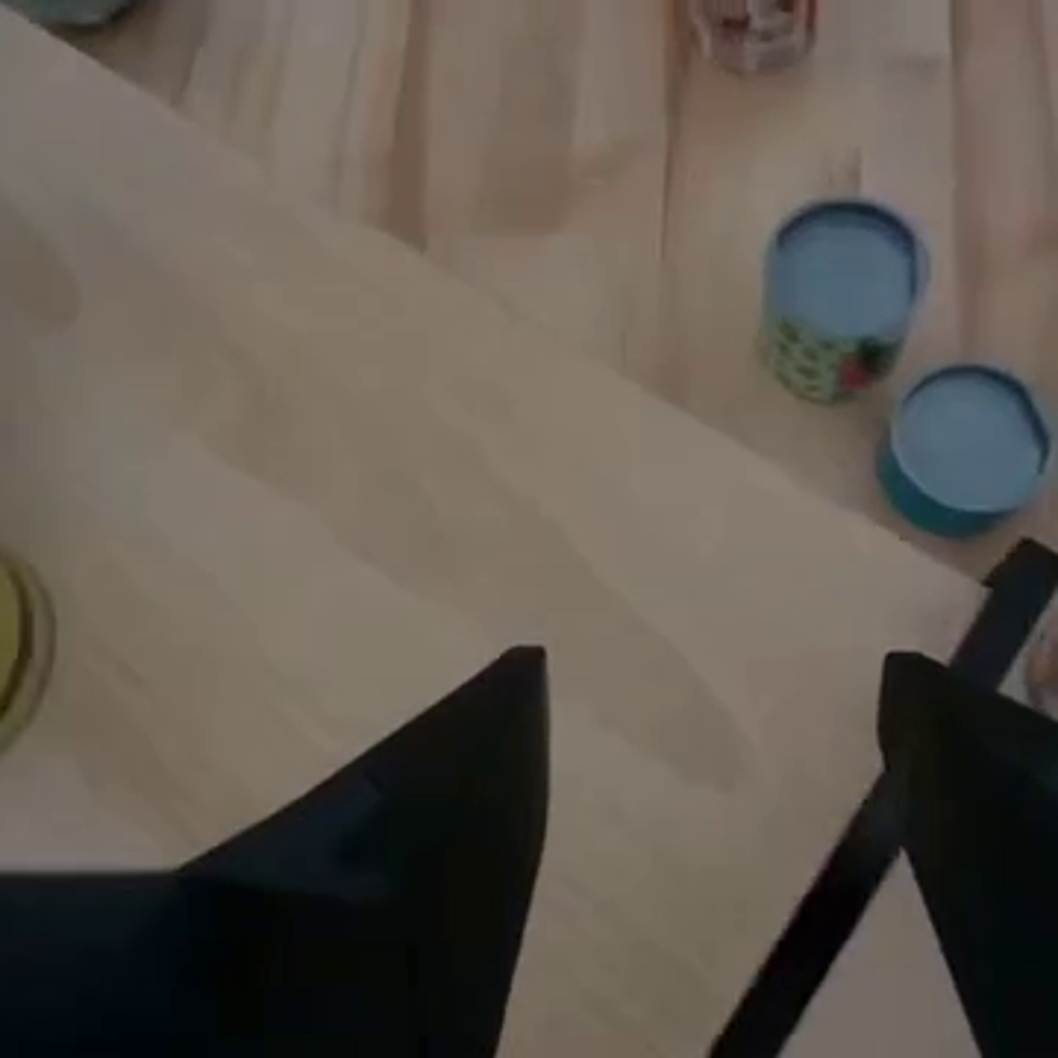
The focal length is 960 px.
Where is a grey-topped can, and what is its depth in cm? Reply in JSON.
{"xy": [847, 263], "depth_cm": 37.5}
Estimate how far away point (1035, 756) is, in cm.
7.8
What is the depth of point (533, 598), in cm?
24.5
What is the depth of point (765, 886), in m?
0.22
